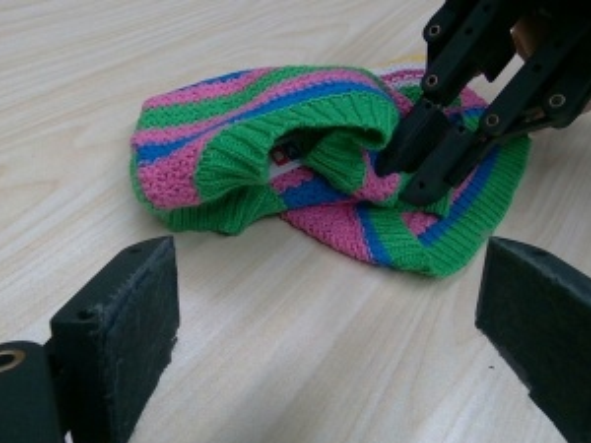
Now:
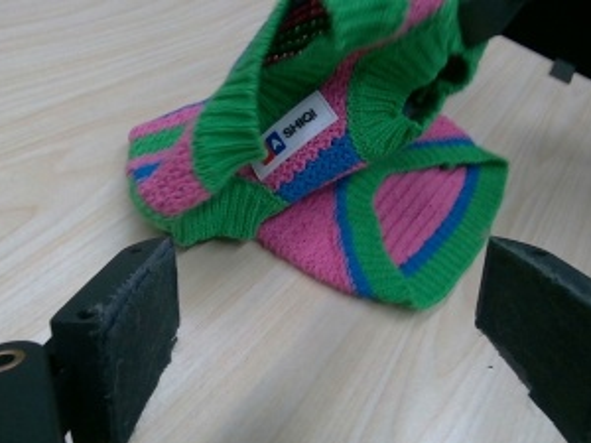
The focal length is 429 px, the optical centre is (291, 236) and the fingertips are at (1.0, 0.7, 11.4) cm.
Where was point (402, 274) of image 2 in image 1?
[421, 243]
